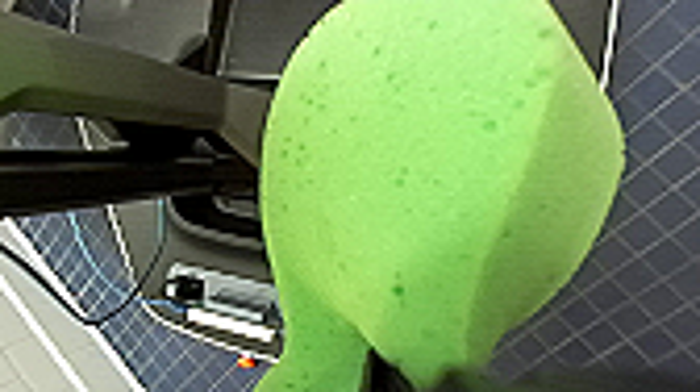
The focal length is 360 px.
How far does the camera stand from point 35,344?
2.926 ft

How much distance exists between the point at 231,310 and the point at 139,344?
25.62 inches

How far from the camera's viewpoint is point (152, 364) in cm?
88.8

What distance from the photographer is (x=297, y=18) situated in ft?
1.397

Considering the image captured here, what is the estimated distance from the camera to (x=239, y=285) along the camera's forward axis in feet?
1.371

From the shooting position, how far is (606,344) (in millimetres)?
568

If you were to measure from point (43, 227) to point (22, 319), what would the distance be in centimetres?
23.4

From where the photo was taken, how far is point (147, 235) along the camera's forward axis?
0.448 meters

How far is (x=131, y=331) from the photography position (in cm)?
88.5

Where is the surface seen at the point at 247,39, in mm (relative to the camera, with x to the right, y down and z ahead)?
(-112, -194, 441)

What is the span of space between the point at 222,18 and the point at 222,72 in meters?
0.067

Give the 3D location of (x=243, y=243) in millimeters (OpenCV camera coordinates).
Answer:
(-103, 48, 390)

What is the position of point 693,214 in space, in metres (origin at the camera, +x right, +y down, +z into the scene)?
(0.505, 0.022, 0.515)

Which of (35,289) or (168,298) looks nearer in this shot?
(168,298)

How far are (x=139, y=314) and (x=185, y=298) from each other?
1.878ft

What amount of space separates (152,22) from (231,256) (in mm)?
302

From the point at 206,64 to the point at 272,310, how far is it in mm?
302

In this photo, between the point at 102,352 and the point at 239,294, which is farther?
the point at 102,352

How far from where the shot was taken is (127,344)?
2.961 feet

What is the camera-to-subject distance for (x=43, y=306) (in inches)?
37.79
